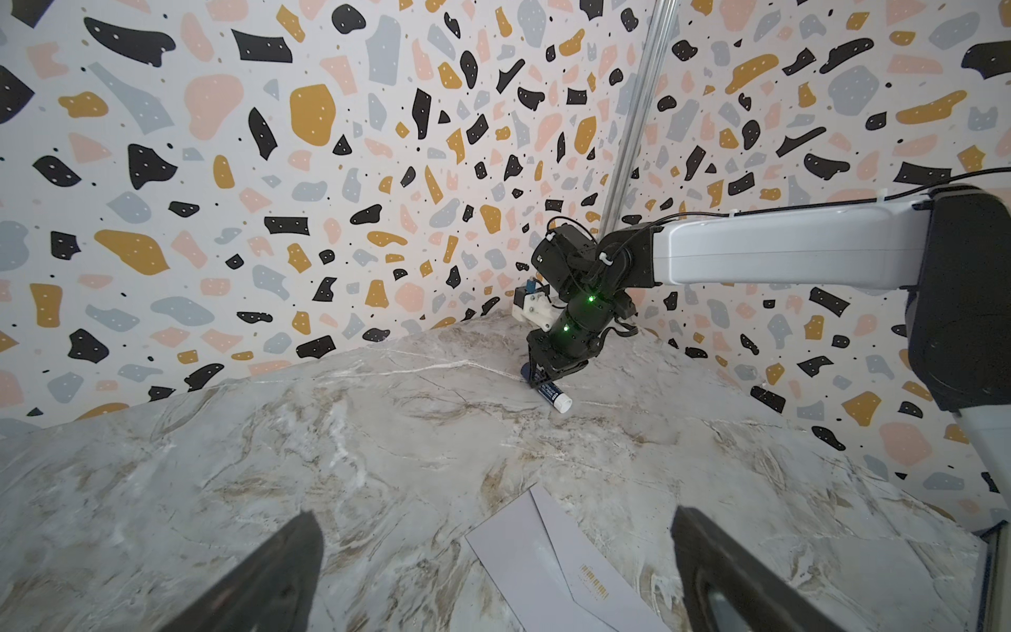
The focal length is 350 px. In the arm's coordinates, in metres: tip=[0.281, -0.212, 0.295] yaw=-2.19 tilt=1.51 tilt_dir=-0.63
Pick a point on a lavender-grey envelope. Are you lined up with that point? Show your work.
Lavender-grey envelope: at (547, 562)
Going straight down, the gripper lands: below the image
Error right in the image ≈ 0.086 m
Error up in the image ≈ 0.148 m
Image right, in the arm's axes = (cos(yaw), sin(yaw)) = (cos(-2.19), sin(-2.19)) = (-0.580, -0.814)
Image up, in the arm's axes = (-sin(yaw), cos(yaw)) = (0.814, -0.580)
Move = error right × image right + error up × image up = 0.086 × (-0.580, -0.814) + 0.148 × (0.814, -0.580) = (0.071, -0.156) m
New position = tip + move = (0.281, -0.212) + (0.071, -0.156) = (0.352, -0.368) m
Distance to move = √(0.071² + (-0.156)²) = 0.171 m
Lined up (within 0.02 m)? 0.171 ≥ 0.02, so no
